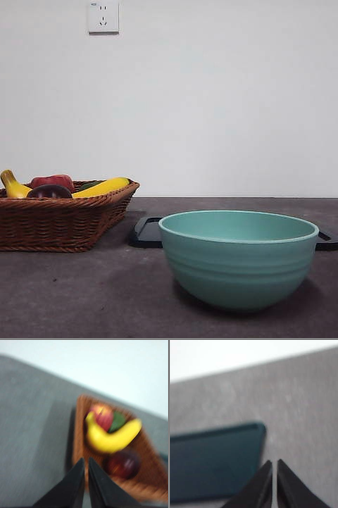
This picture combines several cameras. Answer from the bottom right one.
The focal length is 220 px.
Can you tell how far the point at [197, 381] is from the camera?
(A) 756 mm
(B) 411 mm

(A) 756 mm

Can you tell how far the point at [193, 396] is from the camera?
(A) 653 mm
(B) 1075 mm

(A) 653 mm

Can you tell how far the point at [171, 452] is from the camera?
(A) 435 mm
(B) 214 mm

(A) 435 mm

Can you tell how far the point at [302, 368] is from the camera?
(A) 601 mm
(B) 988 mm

(A) 601 mm

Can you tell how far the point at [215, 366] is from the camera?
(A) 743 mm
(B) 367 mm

(A) 743 mm

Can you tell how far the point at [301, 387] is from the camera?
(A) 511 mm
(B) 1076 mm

(A) 511 mm

